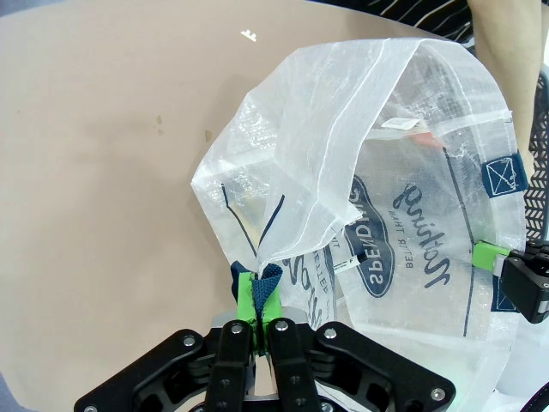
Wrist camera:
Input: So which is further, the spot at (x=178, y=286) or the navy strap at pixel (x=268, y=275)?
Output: The spot at (x=178, y=286).
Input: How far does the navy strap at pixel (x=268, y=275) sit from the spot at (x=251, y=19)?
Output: ~0.338 m.
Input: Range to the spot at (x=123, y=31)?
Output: ~0.288 m.
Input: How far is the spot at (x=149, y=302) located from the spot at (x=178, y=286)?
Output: ~0.044 m.
